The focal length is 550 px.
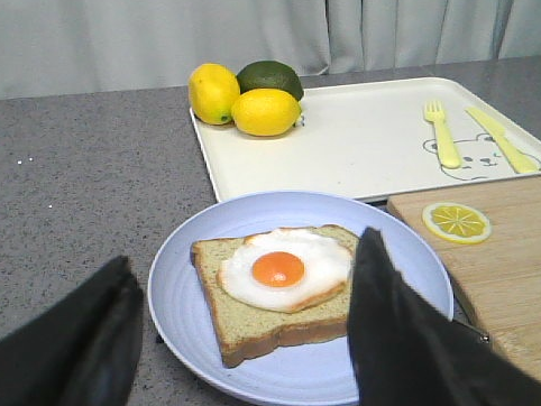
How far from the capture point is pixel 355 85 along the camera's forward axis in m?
0.778

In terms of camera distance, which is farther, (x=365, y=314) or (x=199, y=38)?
(x=199, y=38)

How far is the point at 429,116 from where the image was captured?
0.706 metres

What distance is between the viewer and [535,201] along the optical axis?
0.537 m

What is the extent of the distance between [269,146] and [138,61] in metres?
0.245

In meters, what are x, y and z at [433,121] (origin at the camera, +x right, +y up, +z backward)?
(0.205, 0.102, -0.694)

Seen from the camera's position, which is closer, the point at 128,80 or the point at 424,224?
the point at 424,224

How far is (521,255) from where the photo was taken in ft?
1.552

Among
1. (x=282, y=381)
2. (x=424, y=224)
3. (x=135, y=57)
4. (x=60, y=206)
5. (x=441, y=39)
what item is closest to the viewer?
(x=282, y=381)

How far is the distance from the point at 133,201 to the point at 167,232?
0.066 m

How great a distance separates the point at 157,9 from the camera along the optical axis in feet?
2.366

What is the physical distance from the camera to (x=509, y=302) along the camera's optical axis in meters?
0.428

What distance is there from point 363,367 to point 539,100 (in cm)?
76.2

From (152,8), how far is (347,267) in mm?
479

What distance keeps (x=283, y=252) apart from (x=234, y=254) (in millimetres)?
39

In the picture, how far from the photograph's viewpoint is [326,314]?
396mm

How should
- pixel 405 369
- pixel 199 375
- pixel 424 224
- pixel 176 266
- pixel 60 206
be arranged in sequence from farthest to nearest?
pixel 60 206 > pixel 424 224 > pixel 176 266 > pixel 199 375 > pixel 405 369

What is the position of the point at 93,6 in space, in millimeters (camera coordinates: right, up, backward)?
(-228, 254, -696)

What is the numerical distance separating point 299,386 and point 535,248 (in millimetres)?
247

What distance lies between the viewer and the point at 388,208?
540 mm

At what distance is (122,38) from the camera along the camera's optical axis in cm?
73.0

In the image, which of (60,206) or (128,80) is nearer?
(60,206)

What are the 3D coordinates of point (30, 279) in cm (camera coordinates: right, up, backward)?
(-19.6, -6.3, -45.2)
